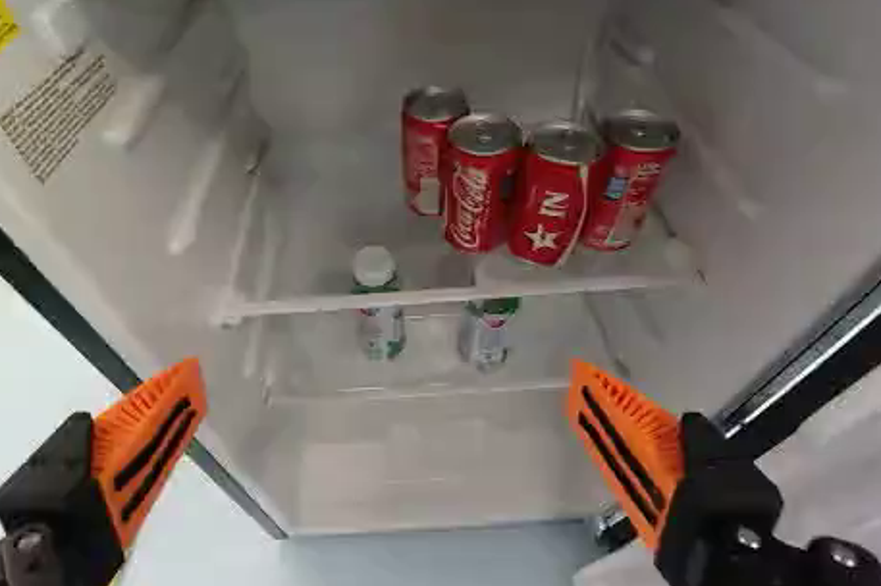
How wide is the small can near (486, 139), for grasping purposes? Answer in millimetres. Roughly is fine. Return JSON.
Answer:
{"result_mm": 49}
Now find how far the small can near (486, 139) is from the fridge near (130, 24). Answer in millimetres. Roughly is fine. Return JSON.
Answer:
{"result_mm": 241}
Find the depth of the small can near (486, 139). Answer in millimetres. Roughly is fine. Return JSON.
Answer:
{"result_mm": 338}
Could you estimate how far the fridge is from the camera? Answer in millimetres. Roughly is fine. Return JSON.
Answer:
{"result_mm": 271}
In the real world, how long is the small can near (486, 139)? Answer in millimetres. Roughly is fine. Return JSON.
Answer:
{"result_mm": 112}
